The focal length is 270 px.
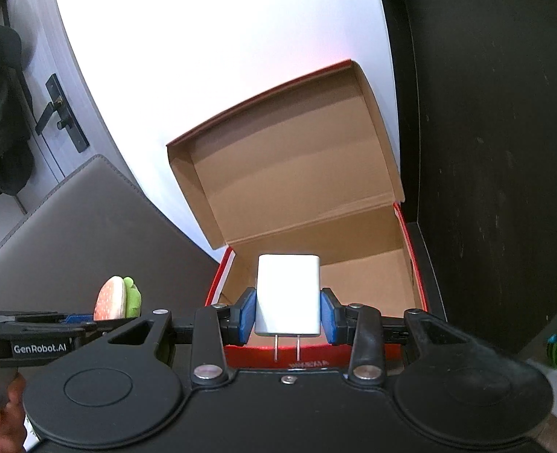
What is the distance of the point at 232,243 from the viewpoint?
497 mm

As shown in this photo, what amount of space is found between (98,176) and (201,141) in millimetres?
185

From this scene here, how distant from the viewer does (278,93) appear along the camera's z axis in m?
0.355

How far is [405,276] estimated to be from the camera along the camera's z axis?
409 millimetres

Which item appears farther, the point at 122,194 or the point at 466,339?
the point at 122,194

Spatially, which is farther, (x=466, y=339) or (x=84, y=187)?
(x=84, y=187)

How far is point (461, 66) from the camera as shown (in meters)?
0.183

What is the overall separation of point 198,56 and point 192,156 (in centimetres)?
17.8

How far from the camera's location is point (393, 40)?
10.83 inches

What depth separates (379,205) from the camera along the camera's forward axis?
0.401 meters

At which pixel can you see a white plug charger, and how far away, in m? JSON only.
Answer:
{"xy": [288, 296], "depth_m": 0.129}

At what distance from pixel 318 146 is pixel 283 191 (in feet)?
0.312

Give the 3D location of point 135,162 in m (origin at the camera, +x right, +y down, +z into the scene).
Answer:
(-0.313, -0.141, 0.535)

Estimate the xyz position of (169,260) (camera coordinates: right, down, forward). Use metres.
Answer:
(-0.180, 0.055, 0.433)

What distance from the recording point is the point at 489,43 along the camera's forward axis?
0.408 feet

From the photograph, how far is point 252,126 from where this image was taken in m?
0.418

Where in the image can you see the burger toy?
(112, 303)

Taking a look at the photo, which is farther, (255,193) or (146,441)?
(255,193)

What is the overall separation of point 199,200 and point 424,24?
43.0 centimetres
